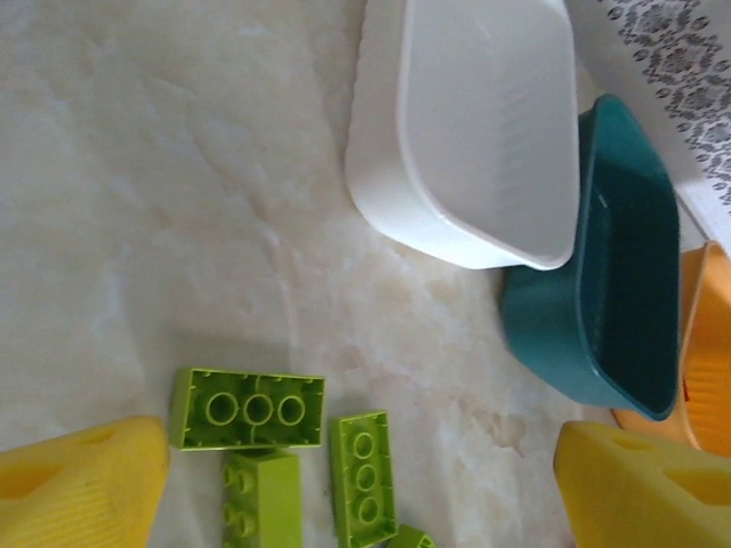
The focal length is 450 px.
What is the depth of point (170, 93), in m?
0.215
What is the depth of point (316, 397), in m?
0.210
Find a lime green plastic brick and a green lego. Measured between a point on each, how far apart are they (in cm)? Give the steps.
Lime green plastic brick: at (224, 410), depth ≈ 18.8 cm
Green lego: at (263, 507), depth ≈ 17.6 cm
Difference across the image ≈ 4.0 cm
Depth difference = 18.8 - 17.6 = 1.2 cm
Straight-line distance = sqrt(difference across the image^2 + depth difference^2) = sqrt(4.0^2 + 1.2^2) = 4.2 cm
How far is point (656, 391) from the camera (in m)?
0.349
